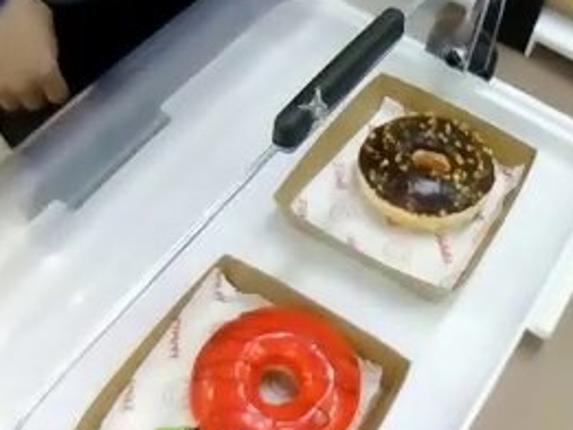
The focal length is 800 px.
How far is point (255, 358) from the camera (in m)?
0.421
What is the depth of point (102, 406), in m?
0.408
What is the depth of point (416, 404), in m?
0.454
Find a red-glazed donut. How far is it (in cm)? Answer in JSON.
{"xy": [284, 345], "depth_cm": 42.6}
